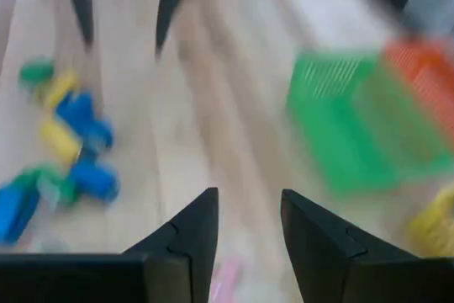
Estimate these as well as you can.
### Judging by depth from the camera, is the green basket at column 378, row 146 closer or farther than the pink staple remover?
farther

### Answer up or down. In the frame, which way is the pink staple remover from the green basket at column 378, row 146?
down

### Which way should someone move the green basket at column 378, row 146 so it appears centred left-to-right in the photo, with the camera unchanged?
left

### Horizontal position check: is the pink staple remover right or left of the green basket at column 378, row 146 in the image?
left

